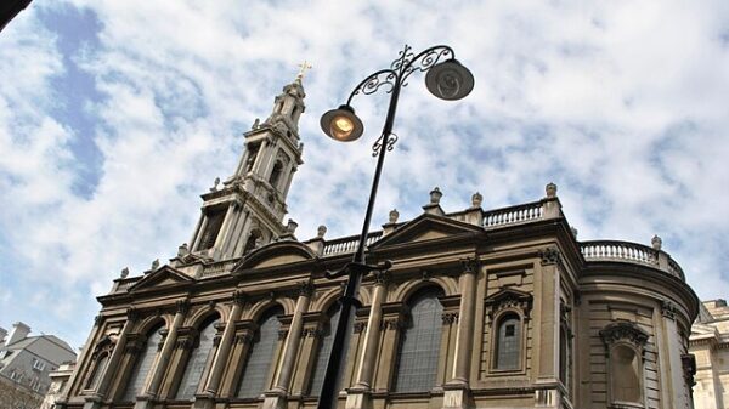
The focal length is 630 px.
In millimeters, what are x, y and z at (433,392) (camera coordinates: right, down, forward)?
(2339, 6417, 21375)

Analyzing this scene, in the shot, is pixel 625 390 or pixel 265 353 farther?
pixel 265 353

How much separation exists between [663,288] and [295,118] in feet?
111

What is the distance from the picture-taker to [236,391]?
26.9 meters

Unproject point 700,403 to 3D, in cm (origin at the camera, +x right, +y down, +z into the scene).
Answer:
(1896, 1125, 3541)

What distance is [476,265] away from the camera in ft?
77.4

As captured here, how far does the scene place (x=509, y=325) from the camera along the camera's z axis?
22.0 metres

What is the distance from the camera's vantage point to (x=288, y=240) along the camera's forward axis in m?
29.5

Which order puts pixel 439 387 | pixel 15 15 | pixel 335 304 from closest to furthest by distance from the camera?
pixel 15 15 < pixel 439 387 < pixel 335 304

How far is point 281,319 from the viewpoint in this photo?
2753 cm

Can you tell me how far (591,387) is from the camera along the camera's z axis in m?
22.5

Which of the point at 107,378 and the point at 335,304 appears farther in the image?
the point at 107,378

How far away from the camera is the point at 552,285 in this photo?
2159 cm

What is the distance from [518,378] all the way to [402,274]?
21.4 feet

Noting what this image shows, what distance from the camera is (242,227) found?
42.2m

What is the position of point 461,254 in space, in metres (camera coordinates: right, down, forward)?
(3.70, 1.91, 24.06)

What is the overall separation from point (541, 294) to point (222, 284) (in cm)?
1622

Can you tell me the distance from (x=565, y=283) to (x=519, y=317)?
2864 millimetres

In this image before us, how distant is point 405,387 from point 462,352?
2.67 meters

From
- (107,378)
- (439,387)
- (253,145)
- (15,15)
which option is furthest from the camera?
(253,145)

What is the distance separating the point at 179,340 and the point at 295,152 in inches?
852

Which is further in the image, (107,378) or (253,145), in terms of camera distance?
(253,145)

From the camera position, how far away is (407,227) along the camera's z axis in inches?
1013
